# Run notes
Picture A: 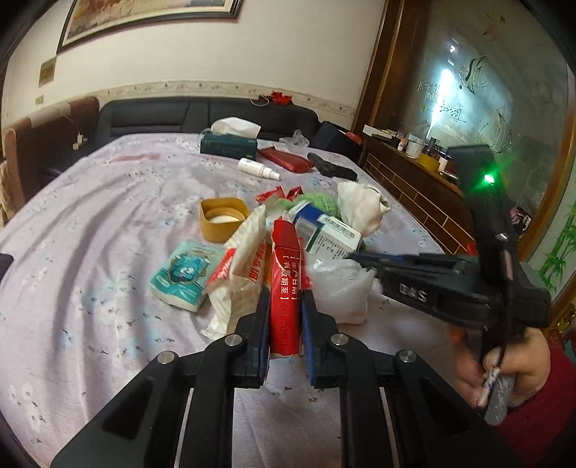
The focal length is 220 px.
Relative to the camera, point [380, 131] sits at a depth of 115.0 cm.
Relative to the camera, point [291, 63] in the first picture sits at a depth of 137.8 cm.
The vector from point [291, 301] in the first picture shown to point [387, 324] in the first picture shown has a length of 18.1 cm.
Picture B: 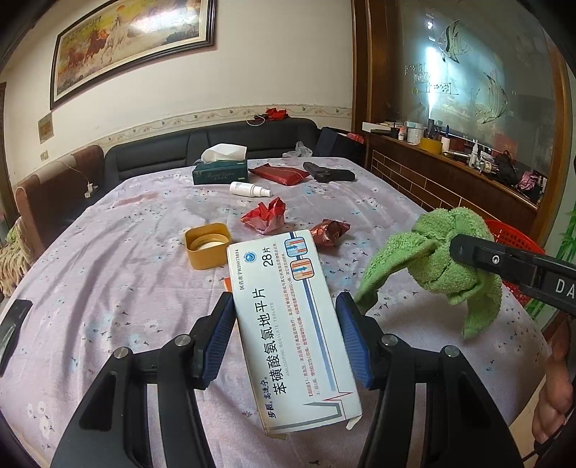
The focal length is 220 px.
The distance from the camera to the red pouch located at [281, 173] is 57.4 cm.
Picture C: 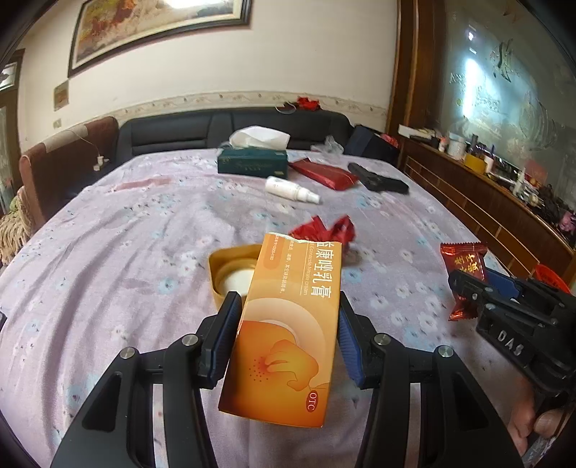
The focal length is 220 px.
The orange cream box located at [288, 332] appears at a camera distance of 9.4 cm.
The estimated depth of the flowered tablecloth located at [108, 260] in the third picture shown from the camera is 21.0 cm.
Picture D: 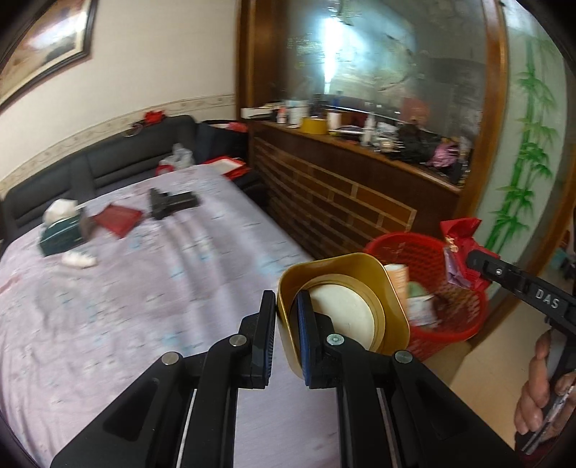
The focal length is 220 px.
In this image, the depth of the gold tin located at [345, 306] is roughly 12.2 cm.
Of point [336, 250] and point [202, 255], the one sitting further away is point [336, 250].
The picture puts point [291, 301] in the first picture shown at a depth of 9.9 cm.
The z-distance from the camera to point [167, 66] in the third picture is 117.0 cm.
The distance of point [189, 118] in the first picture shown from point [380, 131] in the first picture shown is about 127.9 cm.
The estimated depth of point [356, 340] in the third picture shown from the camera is 7.7 cm.
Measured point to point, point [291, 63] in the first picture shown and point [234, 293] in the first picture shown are 191.1 cm apart.
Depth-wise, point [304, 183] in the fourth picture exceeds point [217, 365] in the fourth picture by 79.9 cm.
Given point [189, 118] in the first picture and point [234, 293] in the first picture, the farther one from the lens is point [189, 118] in the first picture.
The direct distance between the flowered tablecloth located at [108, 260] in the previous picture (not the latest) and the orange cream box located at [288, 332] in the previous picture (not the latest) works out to 25.3 cm.
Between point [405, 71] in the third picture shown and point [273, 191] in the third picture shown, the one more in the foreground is point [273, 191] in the third picture shown.
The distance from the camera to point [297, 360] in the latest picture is 9.1 cm.
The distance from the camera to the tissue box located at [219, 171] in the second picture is 52.5 cm.
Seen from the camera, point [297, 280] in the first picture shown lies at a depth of 10.6 cm.
